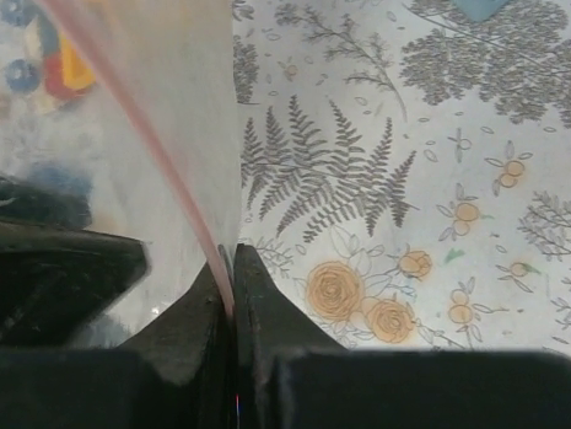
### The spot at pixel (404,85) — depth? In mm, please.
352

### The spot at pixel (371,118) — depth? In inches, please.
14.1

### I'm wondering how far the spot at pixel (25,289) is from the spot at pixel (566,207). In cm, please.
28.7

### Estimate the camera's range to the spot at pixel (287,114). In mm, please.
385

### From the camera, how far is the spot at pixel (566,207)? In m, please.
0.310

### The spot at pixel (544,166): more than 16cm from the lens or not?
yes

